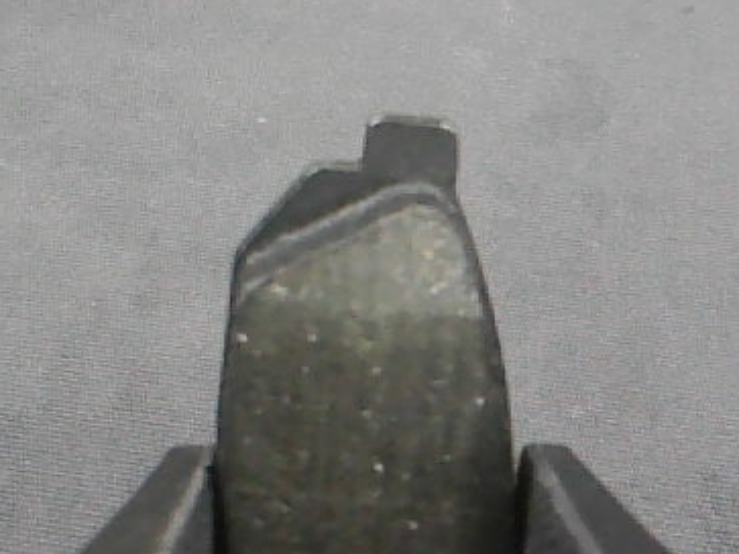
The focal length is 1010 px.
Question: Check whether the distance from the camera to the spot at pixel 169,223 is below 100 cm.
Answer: yes

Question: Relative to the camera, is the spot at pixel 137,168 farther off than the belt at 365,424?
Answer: yes

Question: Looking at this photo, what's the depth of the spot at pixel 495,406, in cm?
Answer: approximately 11.8 cm

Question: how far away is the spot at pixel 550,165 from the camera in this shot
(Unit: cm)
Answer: approximately 48.0 cm

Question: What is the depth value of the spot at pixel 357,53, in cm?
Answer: approximately 52.2 cm

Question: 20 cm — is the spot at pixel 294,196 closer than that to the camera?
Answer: yes

